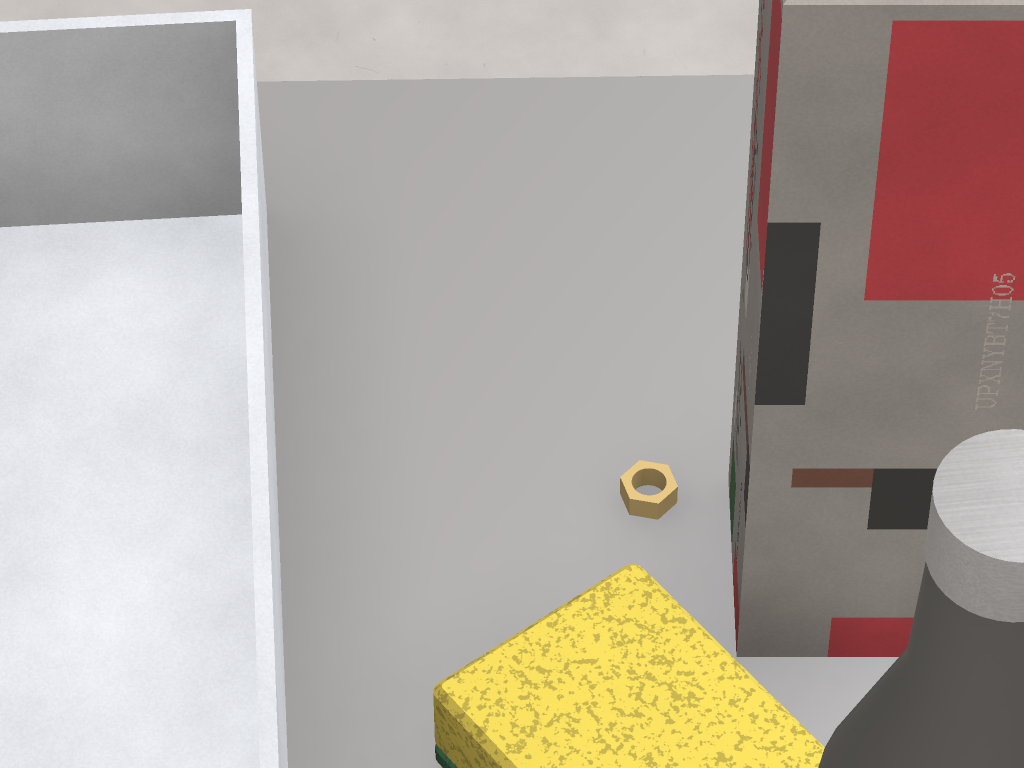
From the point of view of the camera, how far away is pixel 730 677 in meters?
0.877

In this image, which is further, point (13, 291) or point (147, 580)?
point (13, 291)

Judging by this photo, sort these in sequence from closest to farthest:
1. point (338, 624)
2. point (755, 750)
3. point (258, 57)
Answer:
point (755, 750) → point (338, 624) → point (258, 57)

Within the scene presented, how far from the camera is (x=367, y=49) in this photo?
2152 mm

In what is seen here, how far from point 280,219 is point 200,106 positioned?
0.159ft

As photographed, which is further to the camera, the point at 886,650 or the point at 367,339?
the point at 367,339

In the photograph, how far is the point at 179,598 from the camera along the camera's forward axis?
926mm

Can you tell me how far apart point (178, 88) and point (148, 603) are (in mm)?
139

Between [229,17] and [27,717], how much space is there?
188 millimetres

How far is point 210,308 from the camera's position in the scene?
3.245ft

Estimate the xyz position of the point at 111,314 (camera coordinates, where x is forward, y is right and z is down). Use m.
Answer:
(0.988, -0.106, -0.018)

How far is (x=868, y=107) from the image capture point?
772 mm

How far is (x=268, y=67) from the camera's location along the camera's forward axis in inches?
84.36

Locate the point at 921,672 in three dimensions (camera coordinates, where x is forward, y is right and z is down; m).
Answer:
(0.683, 0.075, 0.053)

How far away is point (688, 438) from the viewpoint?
96.3 cm

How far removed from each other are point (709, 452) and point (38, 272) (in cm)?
18.7

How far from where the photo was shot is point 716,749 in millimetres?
864
